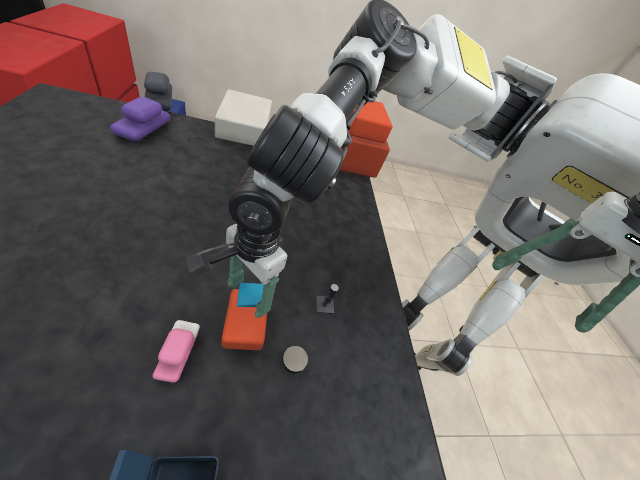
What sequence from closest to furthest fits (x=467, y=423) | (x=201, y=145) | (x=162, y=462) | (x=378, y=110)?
(x=162, y=462)
(x=201, y=145)
(x=378, y=110)
(x=467, y=423)

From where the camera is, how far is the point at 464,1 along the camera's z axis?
196.0 cm

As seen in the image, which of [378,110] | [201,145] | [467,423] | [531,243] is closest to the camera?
[531,243]

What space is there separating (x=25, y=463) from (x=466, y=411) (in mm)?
1618

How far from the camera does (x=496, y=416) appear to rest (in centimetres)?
142.7

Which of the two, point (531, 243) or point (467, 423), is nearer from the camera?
point (531, 243)

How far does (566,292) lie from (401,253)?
1.43m

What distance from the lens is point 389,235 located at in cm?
213.7

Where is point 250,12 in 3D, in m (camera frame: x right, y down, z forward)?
(-0.487, -1.594, 1.964)

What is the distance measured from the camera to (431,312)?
5.763 ft

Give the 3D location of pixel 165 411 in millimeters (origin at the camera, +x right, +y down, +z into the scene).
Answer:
(-288, 319, 522)

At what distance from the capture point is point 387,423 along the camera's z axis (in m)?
0.61

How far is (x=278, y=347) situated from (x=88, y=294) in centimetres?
43.7

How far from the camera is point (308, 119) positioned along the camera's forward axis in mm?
300

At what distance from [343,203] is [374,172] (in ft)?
0.86

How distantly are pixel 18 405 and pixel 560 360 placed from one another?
8.065 ft

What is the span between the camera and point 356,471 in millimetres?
538

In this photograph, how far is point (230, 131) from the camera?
111.2 cm

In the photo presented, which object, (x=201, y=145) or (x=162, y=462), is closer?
(x=162, y=462)

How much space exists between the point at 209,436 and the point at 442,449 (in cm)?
121.1

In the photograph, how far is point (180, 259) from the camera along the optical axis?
0.74 m

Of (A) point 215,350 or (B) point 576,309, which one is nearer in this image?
(A) point 215,350

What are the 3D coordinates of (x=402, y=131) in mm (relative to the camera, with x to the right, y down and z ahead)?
(784, -1032, 2665)
